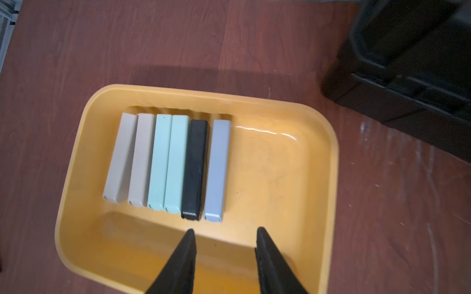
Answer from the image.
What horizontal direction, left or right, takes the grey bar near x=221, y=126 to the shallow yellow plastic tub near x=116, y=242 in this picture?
left
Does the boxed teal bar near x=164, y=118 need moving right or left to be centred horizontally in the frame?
right
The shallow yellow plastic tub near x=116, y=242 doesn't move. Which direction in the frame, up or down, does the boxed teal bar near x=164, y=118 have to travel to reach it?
down
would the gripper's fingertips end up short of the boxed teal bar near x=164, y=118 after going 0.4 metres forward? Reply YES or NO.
NO
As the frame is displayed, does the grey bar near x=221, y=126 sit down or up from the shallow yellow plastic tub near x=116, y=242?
up
